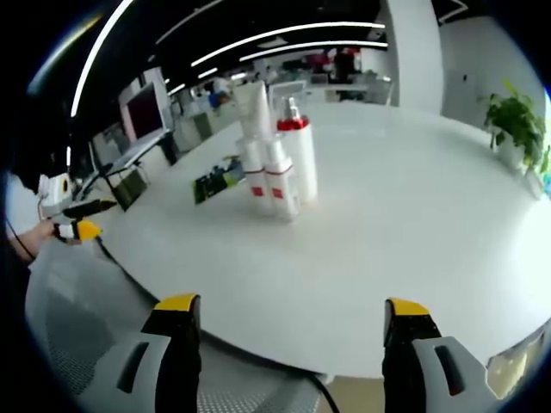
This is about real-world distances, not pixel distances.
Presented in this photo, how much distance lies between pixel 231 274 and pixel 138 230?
0.309 metres

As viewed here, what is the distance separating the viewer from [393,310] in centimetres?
7.8

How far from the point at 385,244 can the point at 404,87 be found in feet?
9.237

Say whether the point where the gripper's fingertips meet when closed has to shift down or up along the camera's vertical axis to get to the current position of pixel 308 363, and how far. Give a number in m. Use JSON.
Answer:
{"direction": "down", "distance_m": 0.078}

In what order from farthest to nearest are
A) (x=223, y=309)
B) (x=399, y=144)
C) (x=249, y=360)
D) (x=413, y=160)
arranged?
1. (x=399, y=144)
2. (x=413, y=160)
3. (x=223, y=309)
4. (x=249, y=360)

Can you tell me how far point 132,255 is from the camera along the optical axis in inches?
10.46

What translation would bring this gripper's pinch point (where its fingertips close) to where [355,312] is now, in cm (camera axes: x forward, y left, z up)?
(2.4, -5.7, -4.0)

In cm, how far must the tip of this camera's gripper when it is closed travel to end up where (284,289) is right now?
6.5

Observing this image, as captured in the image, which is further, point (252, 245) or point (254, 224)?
point (254, 224)

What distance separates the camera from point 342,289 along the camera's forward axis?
17.4cm

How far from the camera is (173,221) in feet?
1.041

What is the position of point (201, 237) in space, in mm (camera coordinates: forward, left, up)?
(270, 136, -34)

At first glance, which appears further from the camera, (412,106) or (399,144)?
(412,106)

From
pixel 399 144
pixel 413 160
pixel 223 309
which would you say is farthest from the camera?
pixel 399 144

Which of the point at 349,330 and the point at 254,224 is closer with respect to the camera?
the point at 349,330

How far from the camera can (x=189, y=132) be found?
3.007 meters

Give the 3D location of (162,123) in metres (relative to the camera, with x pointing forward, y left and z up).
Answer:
(0.534, 0.498, 0.370)

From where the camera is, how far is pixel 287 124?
7.93 inches

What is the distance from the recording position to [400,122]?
0.545 metres

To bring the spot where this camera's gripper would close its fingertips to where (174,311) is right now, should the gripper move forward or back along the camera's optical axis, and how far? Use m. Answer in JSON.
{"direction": "back", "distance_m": 0.055}

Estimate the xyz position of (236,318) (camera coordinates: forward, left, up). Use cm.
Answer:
(16.7, 5.4, -11.0)

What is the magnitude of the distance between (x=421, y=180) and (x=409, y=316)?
310 mm

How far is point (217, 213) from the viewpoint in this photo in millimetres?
305

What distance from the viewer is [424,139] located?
0.416 metres

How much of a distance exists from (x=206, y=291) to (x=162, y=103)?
736 mm

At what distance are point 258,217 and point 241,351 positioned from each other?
19.2 cm

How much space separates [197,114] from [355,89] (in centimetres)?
268.6
